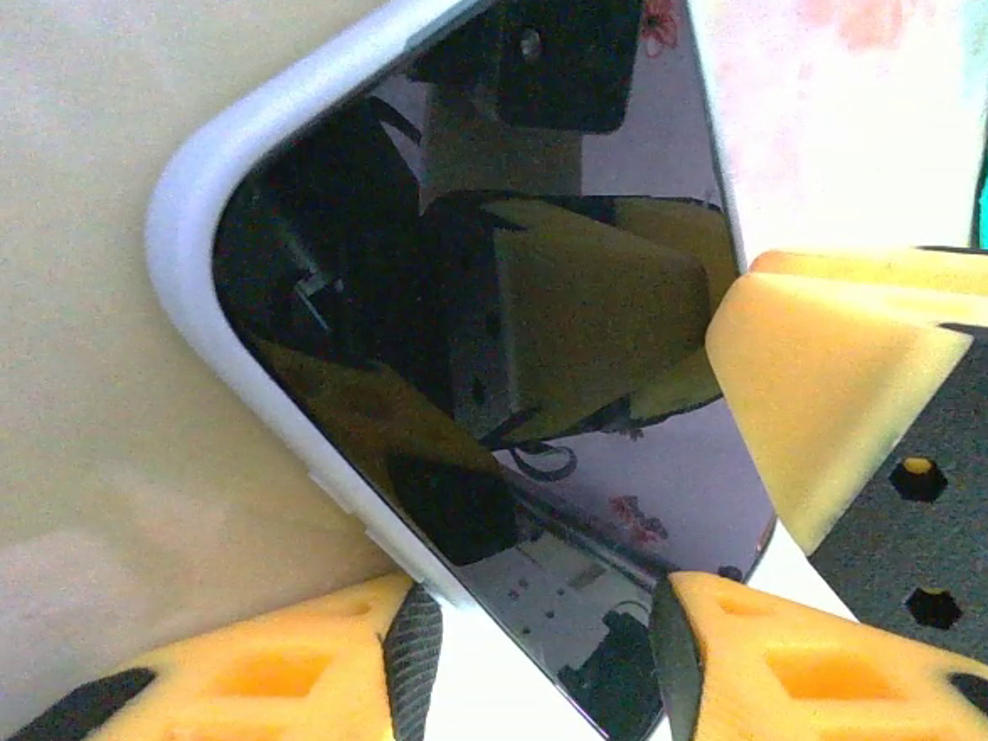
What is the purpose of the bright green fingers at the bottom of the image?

The fingers are yellow-orange, not green; they are for gripping.

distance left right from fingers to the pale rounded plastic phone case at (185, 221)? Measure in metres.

0.031 m to the left.

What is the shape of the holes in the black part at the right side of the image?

Hexagonal.

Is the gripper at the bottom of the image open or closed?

The gripper is open.

